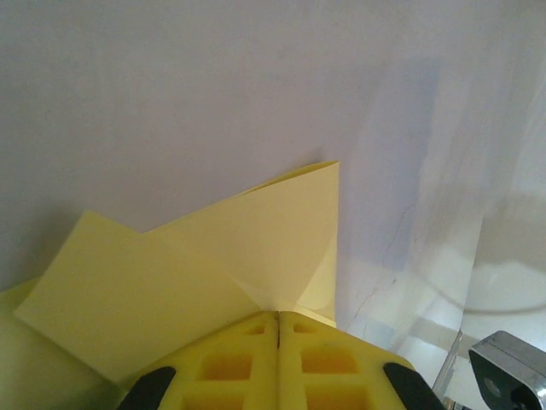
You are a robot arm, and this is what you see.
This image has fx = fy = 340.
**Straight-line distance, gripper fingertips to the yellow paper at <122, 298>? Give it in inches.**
Approximately 1.9 in.

